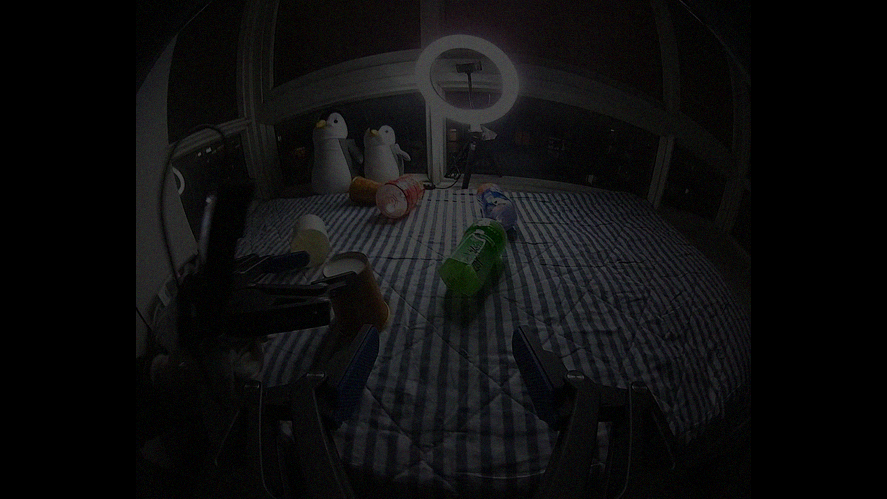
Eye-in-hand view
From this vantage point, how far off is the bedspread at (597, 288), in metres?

0.32 m.

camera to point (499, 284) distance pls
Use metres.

0.34 m.

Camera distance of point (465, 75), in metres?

0.51 m.

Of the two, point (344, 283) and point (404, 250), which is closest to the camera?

Point (344, 283).

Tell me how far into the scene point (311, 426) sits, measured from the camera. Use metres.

0.05 m.

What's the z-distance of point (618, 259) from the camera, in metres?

0.38 m.

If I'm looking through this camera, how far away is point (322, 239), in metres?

0.37 m.

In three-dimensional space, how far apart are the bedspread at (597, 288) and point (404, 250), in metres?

0.34 m.

